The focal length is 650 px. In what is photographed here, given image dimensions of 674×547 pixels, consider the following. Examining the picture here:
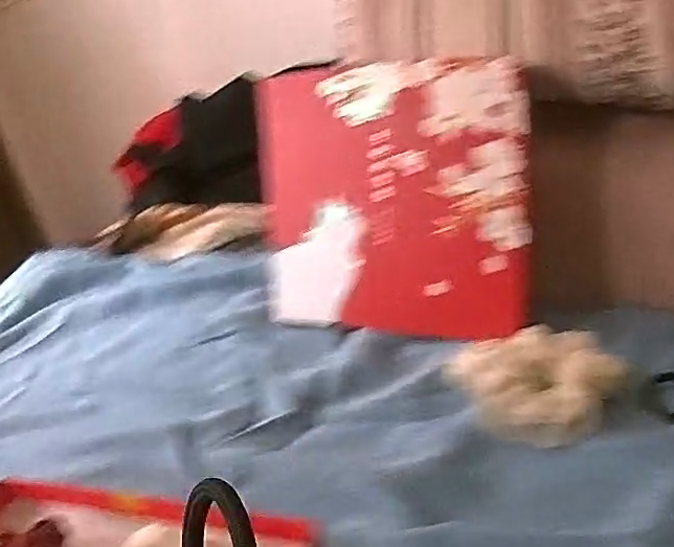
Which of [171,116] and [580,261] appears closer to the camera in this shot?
[580,261]

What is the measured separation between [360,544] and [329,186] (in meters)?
0.318

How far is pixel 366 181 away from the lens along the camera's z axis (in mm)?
548

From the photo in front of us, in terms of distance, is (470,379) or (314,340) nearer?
(470,379)

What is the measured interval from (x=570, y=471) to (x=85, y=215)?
1.131 meters

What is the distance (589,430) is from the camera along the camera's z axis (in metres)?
0.403

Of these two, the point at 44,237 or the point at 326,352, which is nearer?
the point at 326,352

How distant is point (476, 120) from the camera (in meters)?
0.497

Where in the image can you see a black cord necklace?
[218,531]

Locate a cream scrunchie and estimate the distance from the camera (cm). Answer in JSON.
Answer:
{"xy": [543, 381], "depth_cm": 42.5}

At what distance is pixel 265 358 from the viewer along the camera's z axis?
56.2 centimetres

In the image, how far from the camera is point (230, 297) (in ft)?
2.171

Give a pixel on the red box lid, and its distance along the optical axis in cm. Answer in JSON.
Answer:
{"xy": [396, 202], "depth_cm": 53.7}

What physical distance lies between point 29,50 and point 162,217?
59.6cm

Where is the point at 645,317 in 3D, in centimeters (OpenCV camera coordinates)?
(27.6, 2.3, 53.2)

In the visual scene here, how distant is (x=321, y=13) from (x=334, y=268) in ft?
1.612

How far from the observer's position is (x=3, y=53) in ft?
3.699

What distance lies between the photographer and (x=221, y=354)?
58.1 centimetres

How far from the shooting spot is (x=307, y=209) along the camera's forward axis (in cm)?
57.7

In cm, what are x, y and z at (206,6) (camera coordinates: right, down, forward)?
(-18.5, -43.5, 95.1)
